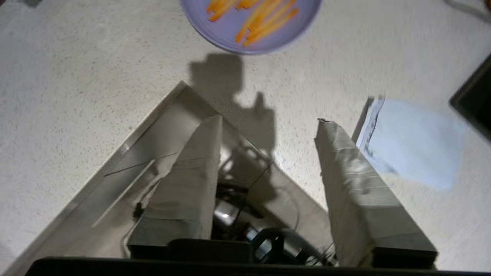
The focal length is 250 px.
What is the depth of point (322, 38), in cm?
36.2
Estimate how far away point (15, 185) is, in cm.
33.1
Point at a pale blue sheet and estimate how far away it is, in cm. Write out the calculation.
Pixel: (414, 142)
Endpoints: (400, 177), (421, 106)
Span in the image = √((421 - 400)² + (177 - 106)²) = 74 px
Physical span ≈ 11.1 cm
Distance = focal length × physical span / span in the image = 250 × 11.1 / 74 = 37.5 cm
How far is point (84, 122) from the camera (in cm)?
33.3
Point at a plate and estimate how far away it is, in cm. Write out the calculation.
Pixel: (230, 32)
Endpoints: (193, 27), (307, 27)
Span in the image = 307 - 193 = 114 px
Physical span ≈ 15.5 cm
Distance = focal length × physical span / span in the image = 250 × 15.5 / 114 = 34.0 cm
